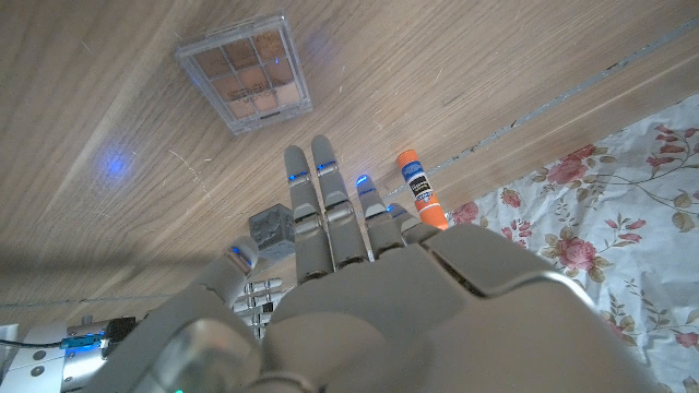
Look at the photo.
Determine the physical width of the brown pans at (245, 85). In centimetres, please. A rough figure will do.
6 cm

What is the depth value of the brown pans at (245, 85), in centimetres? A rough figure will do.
18 cm

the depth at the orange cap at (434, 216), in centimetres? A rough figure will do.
29 cm

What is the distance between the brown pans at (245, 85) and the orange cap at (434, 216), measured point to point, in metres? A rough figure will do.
0.23 m

